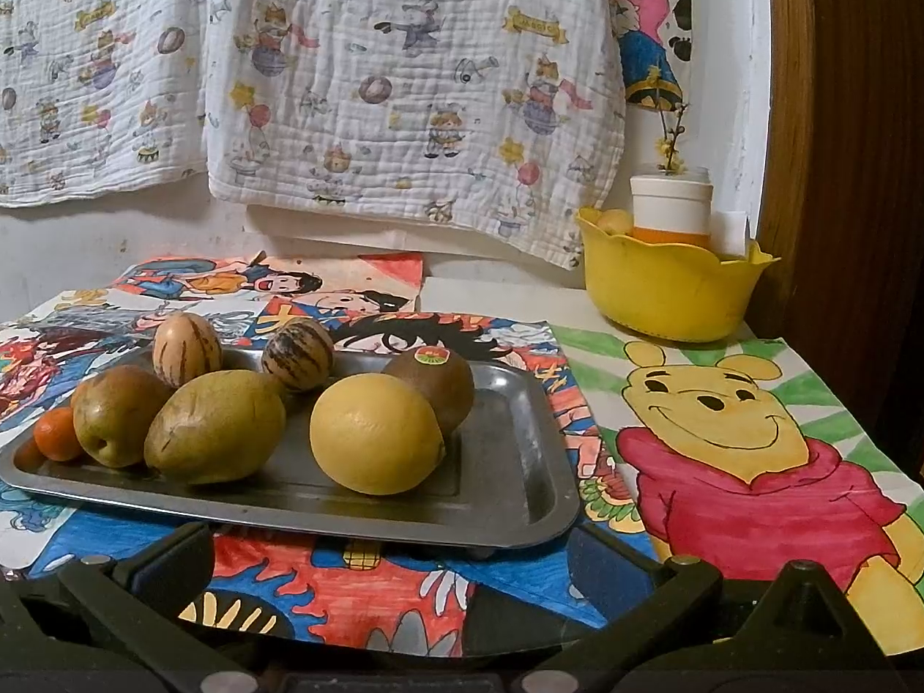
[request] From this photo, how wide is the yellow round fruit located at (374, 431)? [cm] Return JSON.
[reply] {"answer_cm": 5.9}
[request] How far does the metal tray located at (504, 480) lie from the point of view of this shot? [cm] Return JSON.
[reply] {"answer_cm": 27.2}
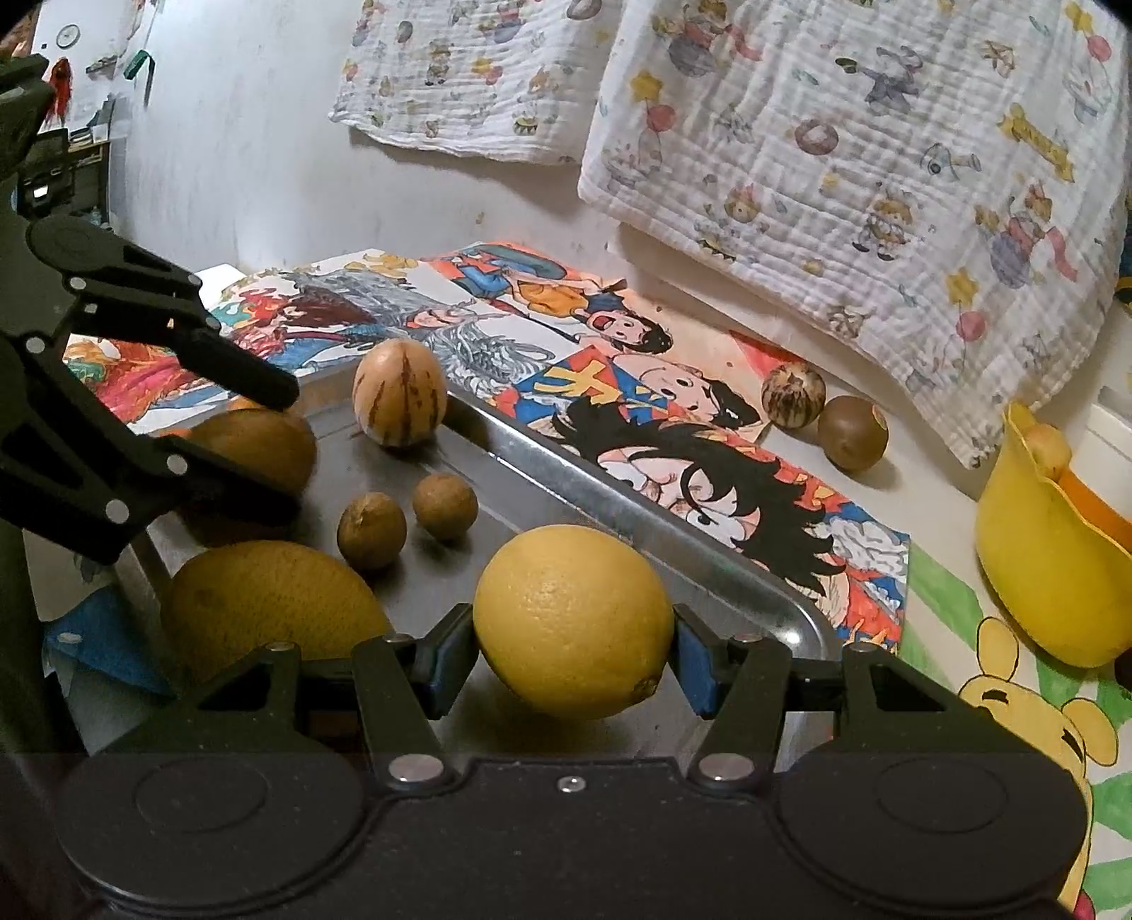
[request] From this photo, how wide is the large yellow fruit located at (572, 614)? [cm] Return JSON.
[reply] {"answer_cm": 5.0}
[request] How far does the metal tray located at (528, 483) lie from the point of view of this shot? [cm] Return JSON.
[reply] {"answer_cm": 25.9}
